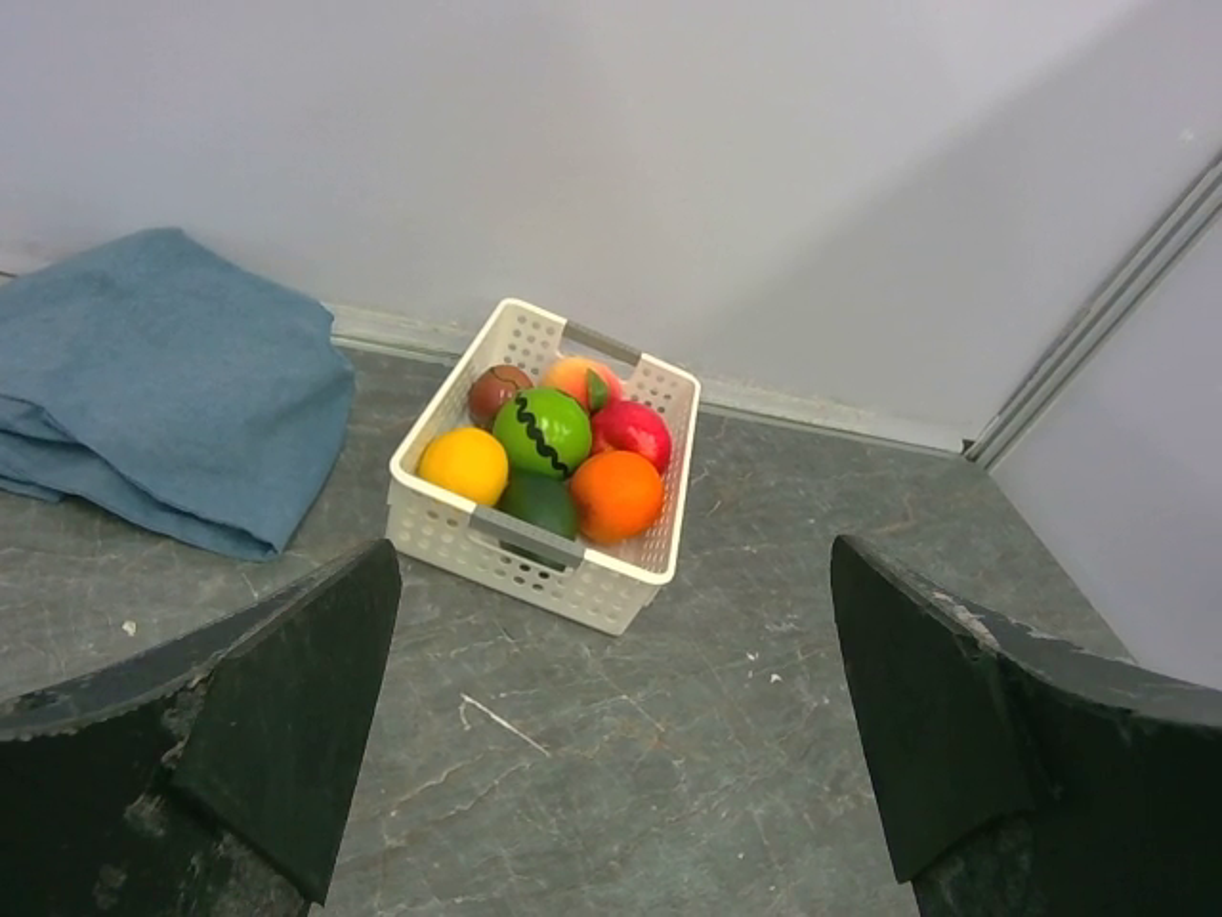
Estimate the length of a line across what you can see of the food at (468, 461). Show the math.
Physical size ≈ 6.2 cm
Edges: (430, 445), (506, 477)
Size in pixels = √((506 - 430)² + (477 - 445)²) = 82 px
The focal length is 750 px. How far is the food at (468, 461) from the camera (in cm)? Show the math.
Depth = focal length · physical size / size in pixels = 750 · 6.2 / 82 = 56.7 cm
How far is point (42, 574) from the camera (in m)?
0.445
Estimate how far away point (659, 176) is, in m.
0.713
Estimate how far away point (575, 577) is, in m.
0.529
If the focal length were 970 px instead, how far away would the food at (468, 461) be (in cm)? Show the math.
Depth = focal length · physical size / size in pixels = 970 · 6.2 / 82 = 73.3 cm
